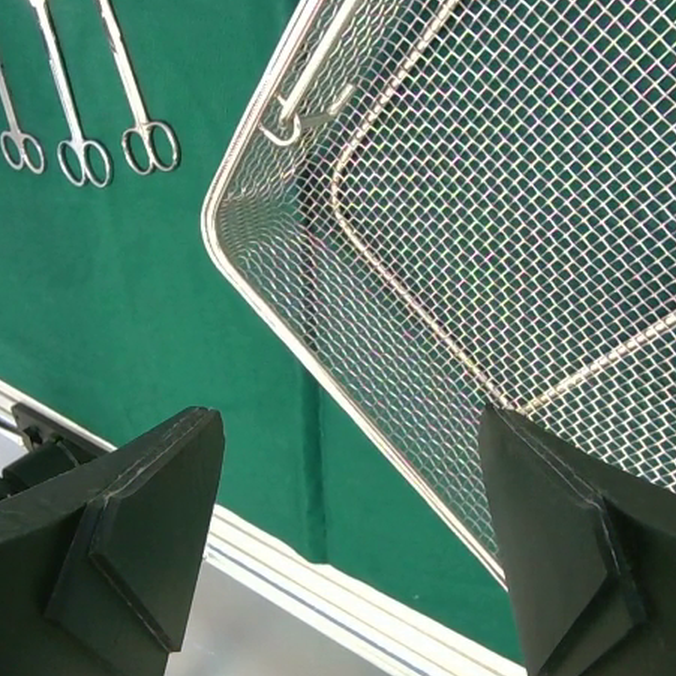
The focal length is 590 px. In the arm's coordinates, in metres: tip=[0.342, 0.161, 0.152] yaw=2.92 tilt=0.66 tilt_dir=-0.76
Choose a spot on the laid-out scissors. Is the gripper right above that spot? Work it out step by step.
Laid-out scissors: pixel (21, 152)
Where the gripper would land: (526, 239)
Offset right in the image: about -0.383 m
Offset up in the image: about -0.017 m, after correcting for the viewing angle (in raw pixels, the point is above the landing spot)
Image right, in the arm's axes = (cos(yaw), sin(yaw)) = (cos(2.92), sin(2.92)) = (-0.976, 0.220)
Image up, in the arm's axes = (-sin(yaw), cos(yaw)) = (-0.220, -0.976)
Move = offset right * image right + offset up * image up = -0.383 * (-0.976, 0.220) + (-0.017) * (-0.220, -0.976) = (0.378, -0.068) m
New position = tip + move = (0.342, 0.161) + (0.378, -0.068) = (0.720, 0.093) m
Distance to move = sqrt(0.378^2 + (-0.068)^2) = 0.384 m
Lined up (within 0.02 m)? 0.384 >= 0.02, so no
